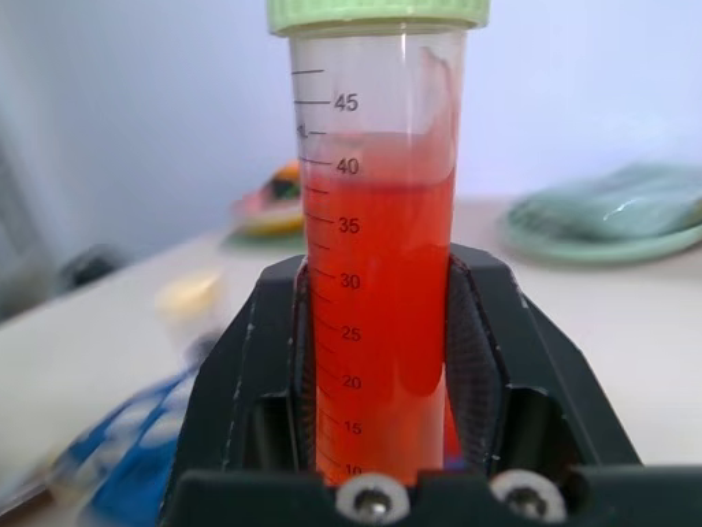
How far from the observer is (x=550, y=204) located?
50.8 cm

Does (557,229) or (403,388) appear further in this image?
(557,229)

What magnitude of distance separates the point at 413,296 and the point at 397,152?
0.02m

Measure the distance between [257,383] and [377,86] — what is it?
4.3 cm

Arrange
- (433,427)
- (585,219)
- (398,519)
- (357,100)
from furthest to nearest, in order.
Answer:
(585,219), (433,427), (357,100), (398,519)

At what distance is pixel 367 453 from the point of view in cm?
9.9

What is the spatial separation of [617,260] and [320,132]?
1.468ft

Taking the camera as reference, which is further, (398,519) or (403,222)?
(403,222)

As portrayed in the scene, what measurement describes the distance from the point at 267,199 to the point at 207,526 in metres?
0.74

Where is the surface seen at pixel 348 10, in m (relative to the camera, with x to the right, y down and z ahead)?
(0.000, -0.033, 0.069)

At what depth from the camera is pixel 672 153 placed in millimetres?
557

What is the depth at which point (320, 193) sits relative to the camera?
3.28 inches

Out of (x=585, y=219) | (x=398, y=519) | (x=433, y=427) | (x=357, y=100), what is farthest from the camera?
(x=585, y=219)

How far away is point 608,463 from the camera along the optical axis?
6.6 cm

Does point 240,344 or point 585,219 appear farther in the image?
point 585,219

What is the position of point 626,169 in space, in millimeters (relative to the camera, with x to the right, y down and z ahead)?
(293, -101, 587)

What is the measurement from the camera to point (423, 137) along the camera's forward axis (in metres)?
0.08

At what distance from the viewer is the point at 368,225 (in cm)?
8.1

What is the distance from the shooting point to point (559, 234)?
1.587 feet

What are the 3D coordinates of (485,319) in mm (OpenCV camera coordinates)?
(19, 8, 77)

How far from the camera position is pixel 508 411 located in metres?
0.07
